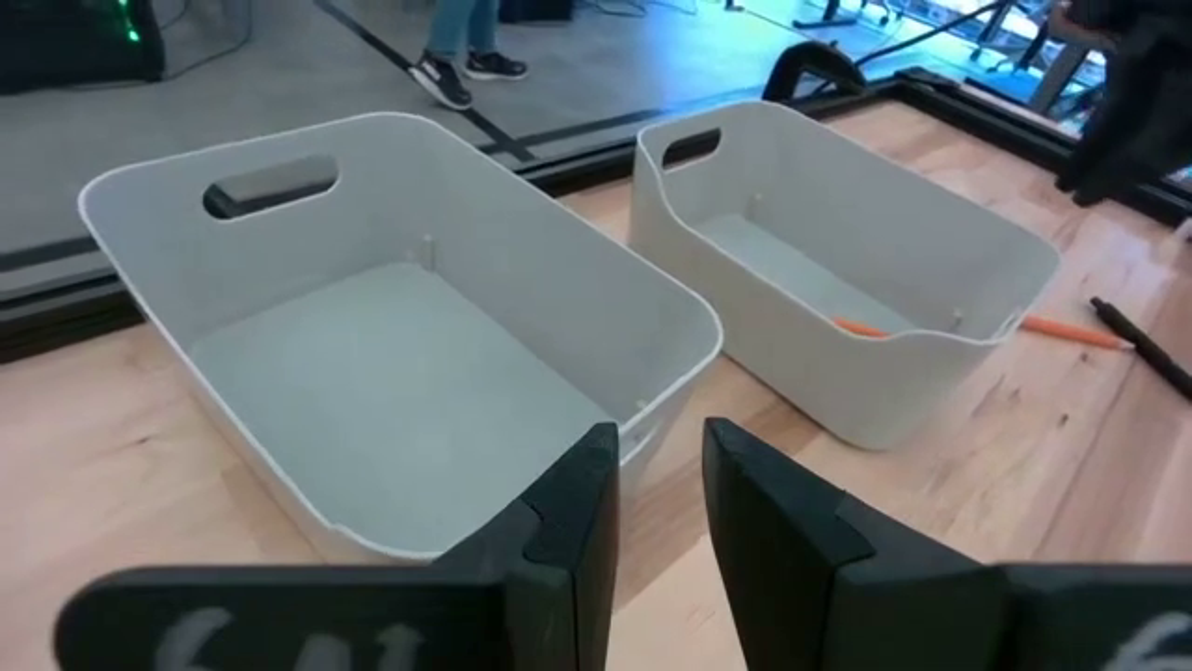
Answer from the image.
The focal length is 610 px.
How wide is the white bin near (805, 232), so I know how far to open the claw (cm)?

17.7cm

